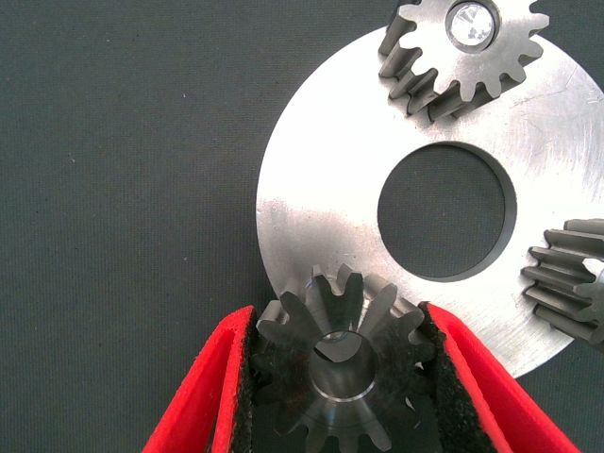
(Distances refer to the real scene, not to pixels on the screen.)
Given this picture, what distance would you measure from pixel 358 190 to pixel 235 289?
59 mm

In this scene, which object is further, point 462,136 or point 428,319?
point 462,136

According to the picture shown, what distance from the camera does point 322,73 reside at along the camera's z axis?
0.13 meters

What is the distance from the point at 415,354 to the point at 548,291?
73mm

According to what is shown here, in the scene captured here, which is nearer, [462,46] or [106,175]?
[462,46]

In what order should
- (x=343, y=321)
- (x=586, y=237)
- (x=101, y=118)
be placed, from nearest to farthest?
(x=343, y=321) → (x=586, y=237) → (x=101, y=118)

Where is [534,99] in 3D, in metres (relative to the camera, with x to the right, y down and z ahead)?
(0.081, -0.047, 0.127)

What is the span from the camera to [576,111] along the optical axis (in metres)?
0.13

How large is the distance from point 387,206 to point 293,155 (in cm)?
4.0

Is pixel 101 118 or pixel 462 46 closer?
pixel 462 46

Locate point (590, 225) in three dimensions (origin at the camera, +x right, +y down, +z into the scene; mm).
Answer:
(96, -3, 120)

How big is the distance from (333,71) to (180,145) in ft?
0.20

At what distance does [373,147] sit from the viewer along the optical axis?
0.421 feet

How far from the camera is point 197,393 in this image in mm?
70

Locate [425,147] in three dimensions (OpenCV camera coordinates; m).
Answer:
(0.045, -0.032, 0.134)

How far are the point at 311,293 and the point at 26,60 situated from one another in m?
0.14

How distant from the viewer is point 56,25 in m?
0.13

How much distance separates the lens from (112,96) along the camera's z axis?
0.435 ft

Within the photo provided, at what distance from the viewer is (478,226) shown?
0.451 feet

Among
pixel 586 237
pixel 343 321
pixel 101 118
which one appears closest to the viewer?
pixel 343 321

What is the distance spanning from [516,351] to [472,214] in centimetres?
5.4

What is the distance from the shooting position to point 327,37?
132mm

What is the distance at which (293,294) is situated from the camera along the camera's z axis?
81mm
